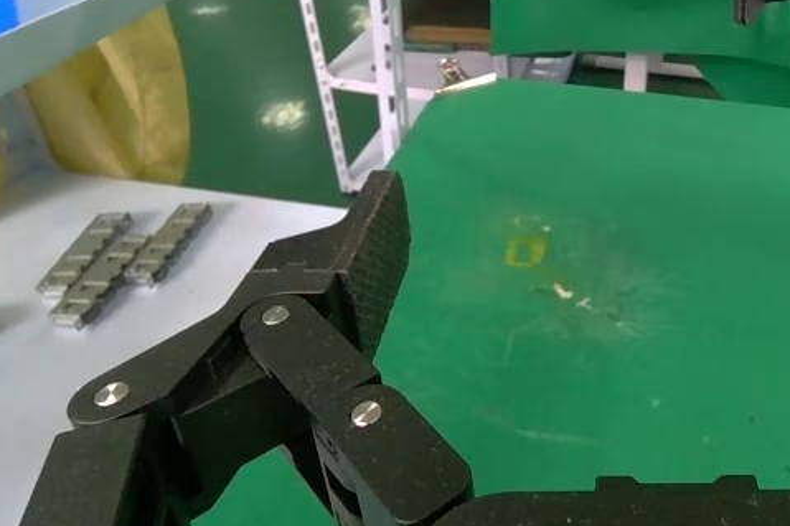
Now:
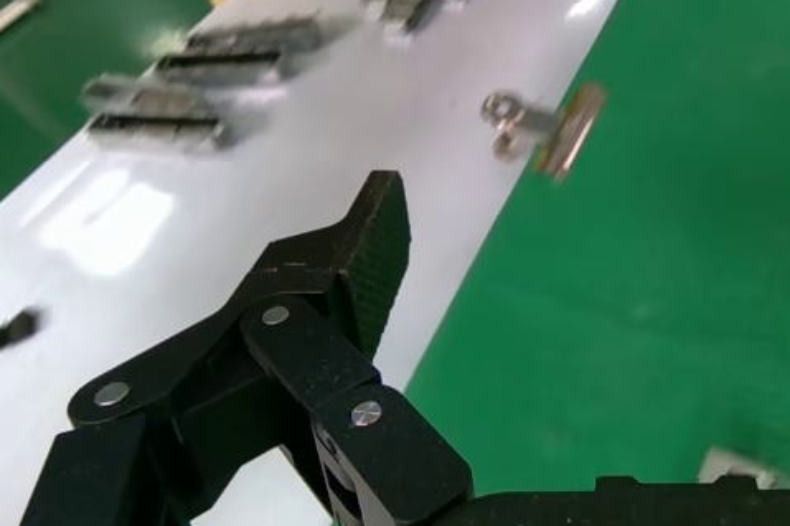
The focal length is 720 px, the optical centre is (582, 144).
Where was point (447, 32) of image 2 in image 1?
[129, 322]
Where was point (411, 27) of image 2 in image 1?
[89, 318]
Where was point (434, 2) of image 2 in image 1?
[124, 287]
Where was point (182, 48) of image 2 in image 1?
out of view
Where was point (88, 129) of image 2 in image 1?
out of view
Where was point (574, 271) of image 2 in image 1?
out of view
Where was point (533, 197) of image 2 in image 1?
out of view
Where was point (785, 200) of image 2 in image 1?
out of view
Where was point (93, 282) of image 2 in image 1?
out of view
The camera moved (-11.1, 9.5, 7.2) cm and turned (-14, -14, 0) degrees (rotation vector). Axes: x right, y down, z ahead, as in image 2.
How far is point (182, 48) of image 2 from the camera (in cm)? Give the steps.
Same point in image 1: out of view, so can't triangulate
Estimated depth ≈ 65.6 cm
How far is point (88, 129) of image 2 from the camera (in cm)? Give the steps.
Same point in image 1: out of view, so can't triangulate
Estimated depth ≈ 60.2 cm
